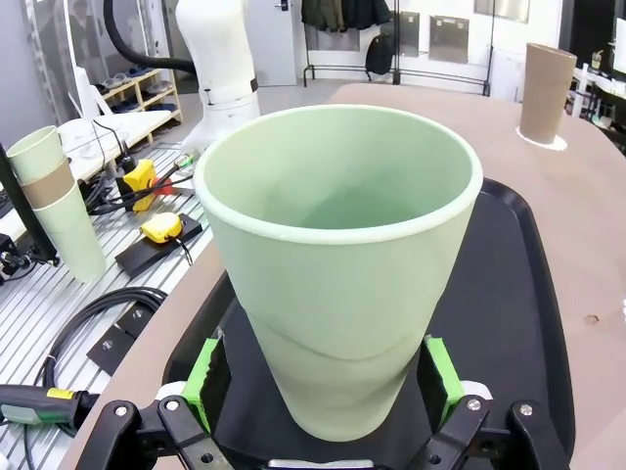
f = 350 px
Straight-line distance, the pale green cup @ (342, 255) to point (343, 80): 4.06m.
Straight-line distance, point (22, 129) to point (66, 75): 0.62m.
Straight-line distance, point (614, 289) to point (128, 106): 3.23m.
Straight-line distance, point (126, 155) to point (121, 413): 0.65m.
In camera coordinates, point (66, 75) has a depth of 2.20m.
